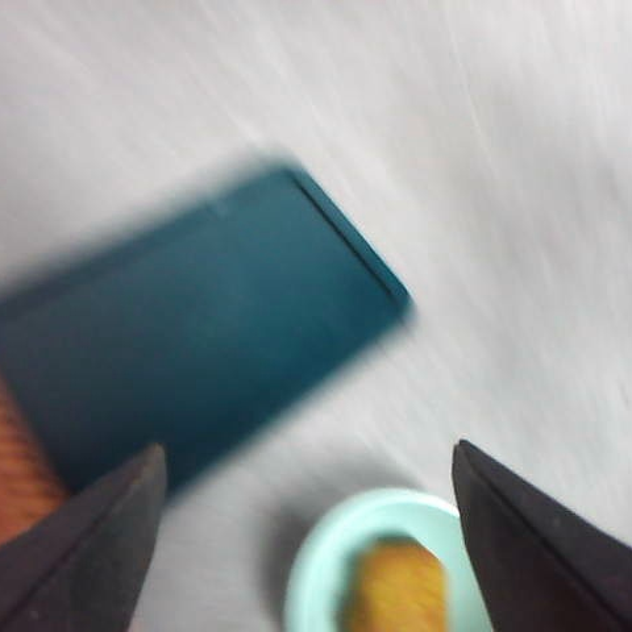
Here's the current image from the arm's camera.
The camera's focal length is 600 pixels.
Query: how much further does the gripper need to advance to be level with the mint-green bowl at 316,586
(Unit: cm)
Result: Approximately 16.1 centimetres.
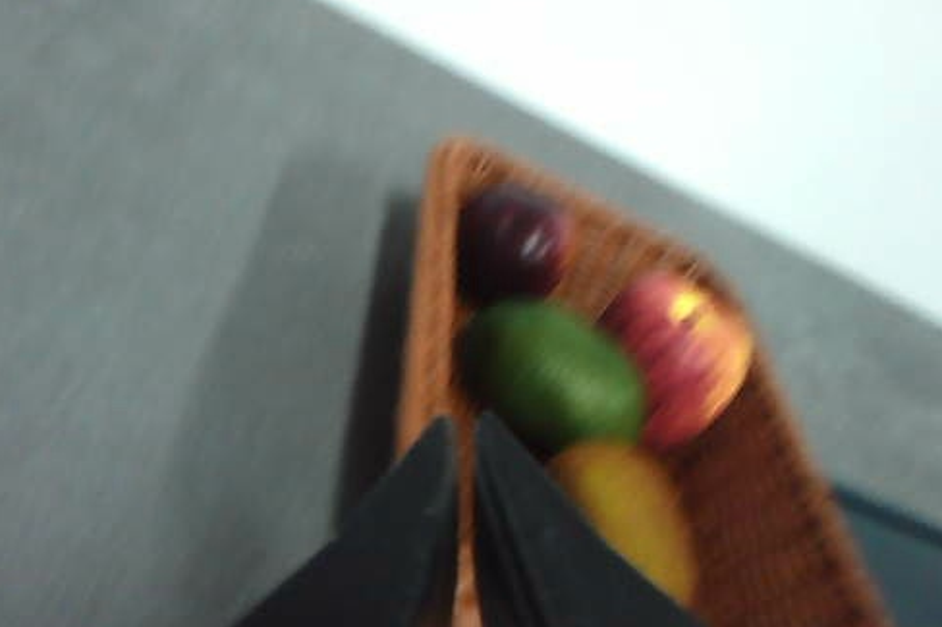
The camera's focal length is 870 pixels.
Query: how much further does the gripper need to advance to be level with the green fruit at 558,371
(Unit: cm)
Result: Approximately 20.4 centimetres.
